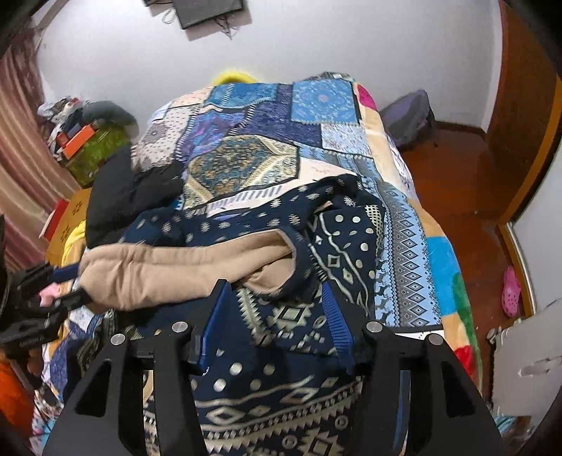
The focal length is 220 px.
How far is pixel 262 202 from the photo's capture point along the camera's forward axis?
0.298 meters

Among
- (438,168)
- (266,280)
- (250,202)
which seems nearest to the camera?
(266,280)

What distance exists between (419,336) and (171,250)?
256 millimetres

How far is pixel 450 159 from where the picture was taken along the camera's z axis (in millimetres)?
1026

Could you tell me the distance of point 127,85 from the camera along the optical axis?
104.3 centimetres

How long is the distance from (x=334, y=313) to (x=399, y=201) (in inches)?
10.07

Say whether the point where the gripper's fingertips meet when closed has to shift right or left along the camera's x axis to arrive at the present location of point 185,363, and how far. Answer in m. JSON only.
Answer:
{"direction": "left", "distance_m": 0.032}

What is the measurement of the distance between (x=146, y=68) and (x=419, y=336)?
179.8 centimetres

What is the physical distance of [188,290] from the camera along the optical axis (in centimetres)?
18.4

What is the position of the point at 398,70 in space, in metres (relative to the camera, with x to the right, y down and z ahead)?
(0.821, -1.072, 0.955)

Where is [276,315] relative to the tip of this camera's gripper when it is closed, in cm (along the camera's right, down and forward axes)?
(0.1, 3.0, 3.6)

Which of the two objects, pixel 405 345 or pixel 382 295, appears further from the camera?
pixel 382 295

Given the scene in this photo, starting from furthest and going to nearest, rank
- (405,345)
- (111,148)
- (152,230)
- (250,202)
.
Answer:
1. (111,148)
2. (250,202)
3. (152,230)
4. (405,345)

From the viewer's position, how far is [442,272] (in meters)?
0.203

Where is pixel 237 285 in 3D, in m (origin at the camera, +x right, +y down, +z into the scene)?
(-0.032, 0.047, 0.189)

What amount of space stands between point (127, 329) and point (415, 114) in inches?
58.69

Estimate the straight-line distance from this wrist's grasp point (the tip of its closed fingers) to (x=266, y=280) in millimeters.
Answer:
47

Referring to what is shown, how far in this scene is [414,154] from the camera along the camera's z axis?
1099 mm

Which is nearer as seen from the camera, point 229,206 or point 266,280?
point 266,280

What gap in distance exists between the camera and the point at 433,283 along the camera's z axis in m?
0.196

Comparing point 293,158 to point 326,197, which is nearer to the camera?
point 326,197

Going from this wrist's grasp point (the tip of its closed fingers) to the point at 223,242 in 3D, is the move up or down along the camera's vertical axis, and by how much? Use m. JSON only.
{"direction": "up", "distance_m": 0.027}

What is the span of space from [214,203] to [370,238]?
24.4 cm

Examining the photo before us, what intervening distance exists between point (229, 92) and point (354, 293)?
0.753m

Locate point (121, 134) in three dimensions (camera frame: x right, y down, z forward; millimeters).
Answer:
(-1251, -803, 1315)

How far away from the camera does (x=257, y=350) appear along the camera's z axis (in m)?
0.145

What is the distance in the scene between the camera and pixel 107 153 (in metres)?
1.197
